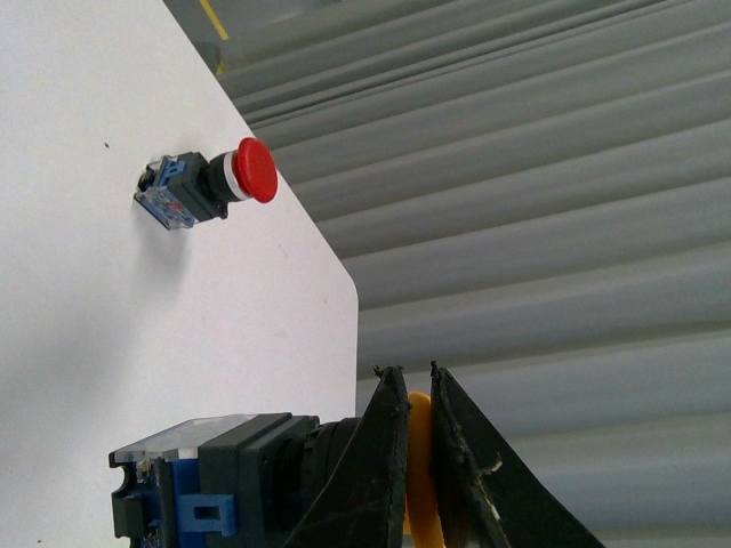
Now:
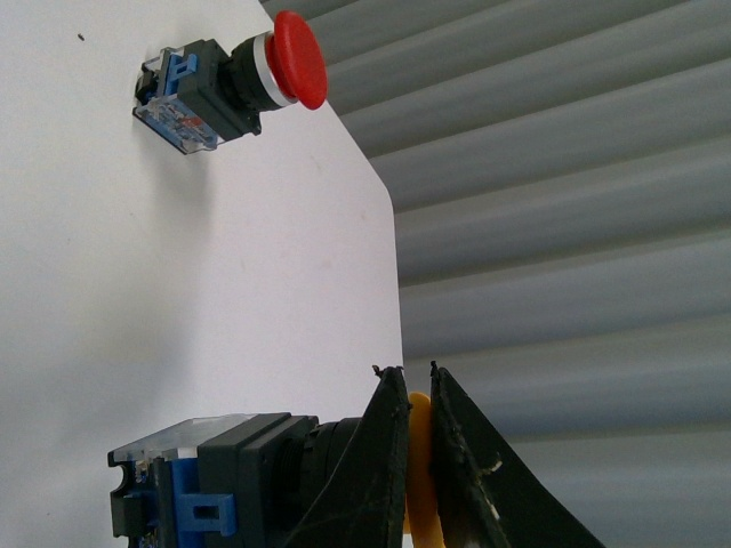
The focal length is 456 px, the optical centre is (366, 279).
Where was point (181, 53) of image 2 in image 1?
[175, 159]
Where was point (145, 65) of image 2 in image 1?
[149, 166]
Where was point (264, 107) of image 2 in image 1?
[228, 199]
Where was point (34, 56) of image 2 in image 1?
[73, 155]
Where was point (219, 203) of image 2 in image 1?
[191, 269]
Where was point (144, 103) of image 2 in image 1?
[143, 190]
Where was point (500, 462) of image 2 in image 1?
on the gripper
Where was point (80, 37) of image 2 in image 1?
[106, 145]
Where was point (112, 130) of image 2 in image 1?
[116, 207]
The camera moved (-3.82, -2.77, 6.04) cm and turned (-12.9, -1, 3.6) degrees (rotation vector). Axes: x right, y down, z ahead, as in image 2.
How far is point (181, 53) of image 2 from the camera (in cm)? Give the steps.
Same point in image 1: (175, 159)
Lens distortion: small
Corrected for the turn = (175, 159) rotated by (12.9, 1, -3.6) degrees = (157, 55)
Parallax in x = 157 − 181 = -24 px
Pixels from centre = 157 − 366 = -209 px
Depth = (focal length × move right − pixels from centre × move ahead) ÷ parallax = (456 × (-3.82) − (-209) × 6.04) ÷ (-24) = (-1741.92 − (-1262.36)) ÷ (-24) = -479.56 ÷ (-24) = 20.0 cm
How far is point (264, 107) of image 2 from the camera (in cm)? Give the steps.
Same point in image 1: (228, 199)
Lens distortion: small
Corrected for the turn = (228, 199) rotated by (12.9, 1, -3.6) degrees = (219, 97)
Parallax in x = 219 − 264 = -45 px
Pixels from centre = 219 − 366 = -147 px
Depth = (focal length × move right − pixels from centre × move ahead) ÷ parallax = (456 × (-3.82) − (-147) × 6.04) ÷ (-45) = (-1741.92 − (-887.88)) ÷ (-45) = -854.04 ÷ (-45) = 19.0 cm
